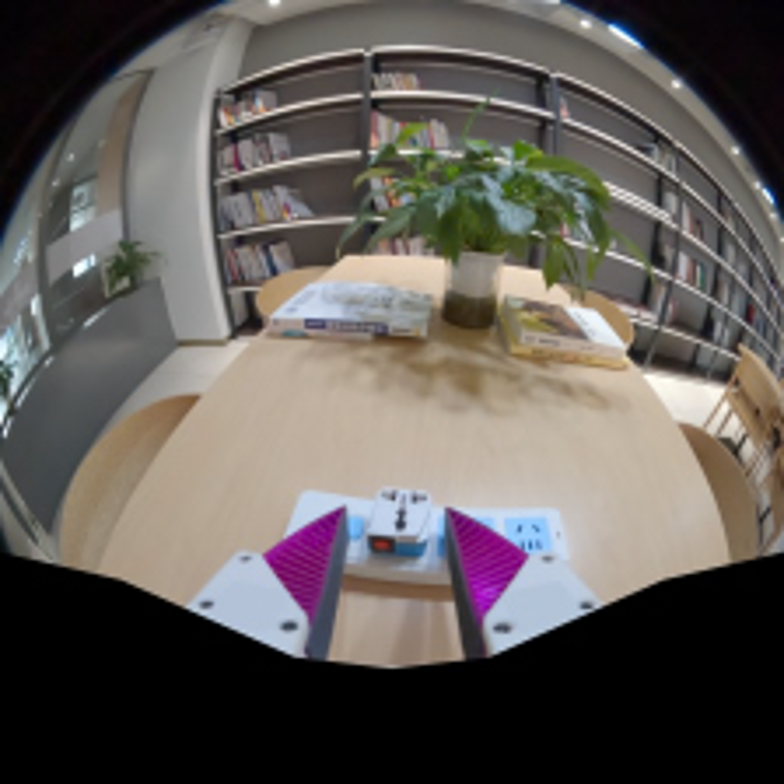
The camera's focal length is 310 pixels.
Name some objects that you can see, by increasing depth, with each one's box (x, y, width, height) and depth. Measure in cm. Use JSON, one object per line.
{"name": "white power strip", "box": [284, 490, 283, 94], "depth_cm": 18.1}
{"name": "green potted plant", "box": [336, 98, 315, 231], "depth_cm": 29.6}
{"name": "book", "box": [500, 294, 126, 66], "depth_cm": 43.2}
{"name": "book", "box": [497, 312, 133, 59], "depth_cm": 44.4}
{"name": "book", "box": [270, 280, 164, 60], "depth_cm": 48.8}
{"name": "wooden chair", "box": [256, 266, 73, 52], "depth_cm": 74.8}
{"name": "wooden chair", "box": [567, 287, 67, 63], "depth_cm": 75.2}
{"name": "book", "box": [266, 242, 28, 31], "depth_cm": 181.7}

